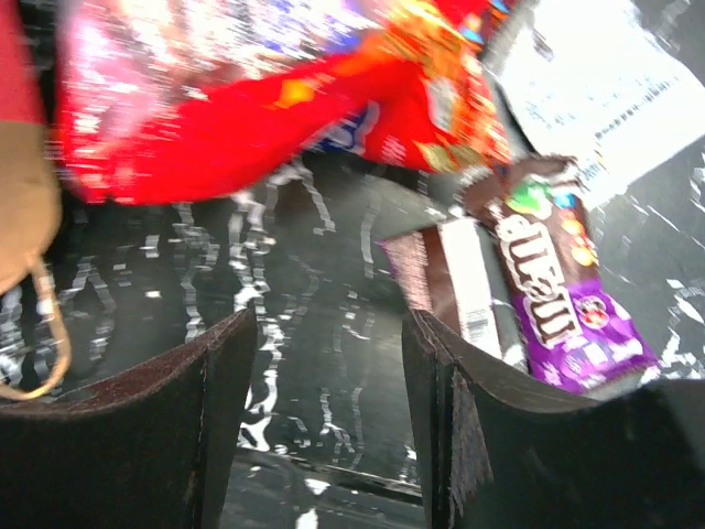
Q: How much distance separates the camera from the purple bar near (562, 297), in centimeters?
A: About 22.0 centimeters.
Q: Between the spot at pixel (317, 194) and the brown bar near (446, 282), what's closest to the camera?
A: The brown bar near (446, 282) is closer to the camera.
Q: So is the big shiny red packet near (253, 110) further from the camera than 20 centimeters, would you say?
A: no
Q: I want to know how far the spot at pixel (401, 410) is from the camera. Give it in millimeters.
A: 274 millimeters, roughly.
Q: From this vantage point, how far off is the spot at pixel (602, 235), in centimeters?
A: The spot at pixel (602, 235) sits about 24.2 centimeters away.
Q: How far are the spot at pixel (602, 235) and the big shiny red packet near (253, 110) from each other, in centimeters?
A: 19.8 centimeters
